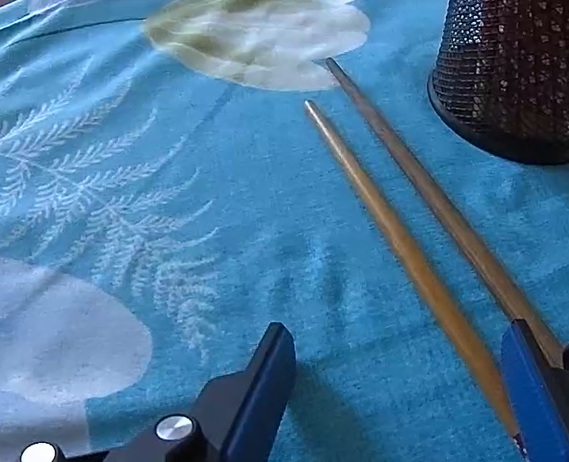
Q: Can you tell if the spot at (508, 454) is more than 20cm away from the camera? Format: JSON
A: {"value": false}
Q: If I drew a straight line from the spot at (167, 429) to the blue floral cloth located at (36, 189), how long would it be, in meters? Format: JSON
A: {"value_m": 0.132}
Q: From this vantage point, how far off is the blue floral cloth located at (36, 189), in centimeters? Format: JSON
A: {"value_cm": 17.8}
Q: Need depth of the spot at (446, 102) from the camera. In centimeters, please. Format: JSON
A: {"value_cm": 18.5}
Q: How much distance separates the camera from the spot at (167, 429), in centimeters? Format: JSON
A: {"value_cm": 8.5}
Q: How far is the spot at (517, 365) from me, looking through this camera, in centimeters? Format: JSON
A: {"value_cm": 10.0}
